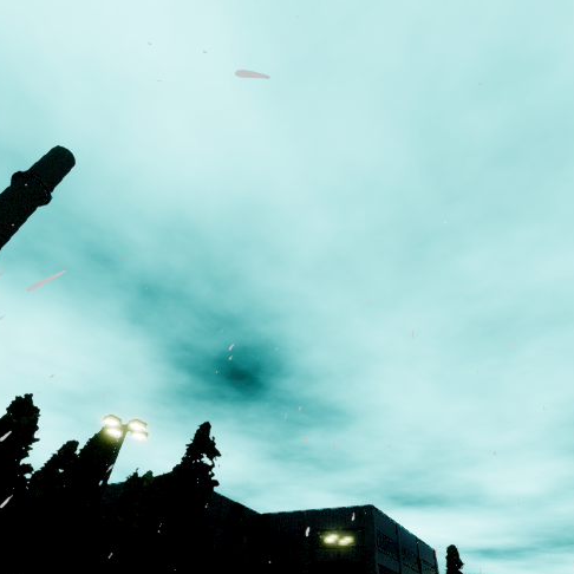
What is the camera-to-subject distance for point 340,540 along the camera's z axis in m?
32.9

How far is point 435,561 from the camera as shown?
53810mm

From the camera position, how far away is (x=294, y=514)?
46175 millimetres

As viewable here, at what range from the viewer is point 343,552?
40.2 m

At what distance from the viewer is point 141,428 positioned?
18.9 meters

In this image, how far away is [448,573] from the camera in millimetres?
65747

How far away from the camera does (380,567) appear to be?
127ft

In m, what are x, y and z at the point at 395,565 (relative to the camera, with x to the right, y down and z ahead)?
(12.83, 33.38, 42.00)

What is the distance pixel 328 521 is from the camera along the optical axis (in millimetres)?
43286

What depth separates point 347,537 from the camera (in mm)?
31847
